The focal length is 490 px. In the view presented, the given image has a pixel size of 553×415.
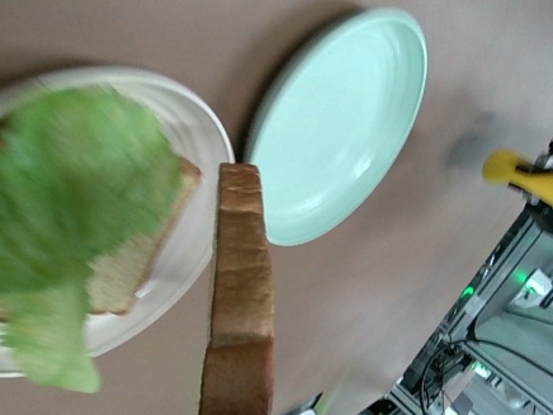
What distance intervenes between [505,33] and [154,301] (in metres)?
0.476

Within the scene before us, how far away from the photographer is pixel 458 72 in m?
0.534

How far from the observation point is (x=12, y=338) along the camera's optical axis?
237 mm

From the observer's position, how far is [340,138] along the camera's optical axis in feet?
1.435

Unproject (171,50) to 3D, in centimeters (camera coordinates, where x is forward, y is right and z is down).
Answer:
(27.5, -5.7, -8.6)

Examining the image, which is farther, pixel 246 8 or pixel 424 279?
pixel 424 279

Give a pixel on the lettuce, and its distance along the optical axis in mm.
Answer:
(57, 212), 224 mm

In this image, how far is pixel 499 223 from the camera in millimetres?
1154

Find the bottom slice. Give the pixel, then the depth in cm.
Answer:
(128,283), 31.8 cm

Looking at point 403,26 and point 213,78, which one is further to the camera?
point 403,26

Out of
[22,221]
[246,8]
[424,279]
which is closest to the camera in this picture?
[22,221]

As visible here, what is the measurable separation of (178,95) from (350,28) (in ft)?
0.429

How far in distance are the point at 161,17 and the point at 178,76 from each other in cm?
3.6

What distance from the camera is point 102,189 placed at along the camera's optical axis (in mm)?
236

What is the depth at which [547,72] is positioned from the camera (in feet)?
2.429

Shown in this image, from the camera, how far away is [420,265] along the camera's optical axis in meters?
0.888

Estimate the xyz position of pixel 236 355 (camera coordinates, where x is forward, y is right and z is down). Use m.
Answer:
(0.130, -0.011, 0.040)

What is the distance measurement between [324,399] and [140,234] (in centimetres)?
82.2

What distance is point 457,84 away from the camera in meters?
0.548
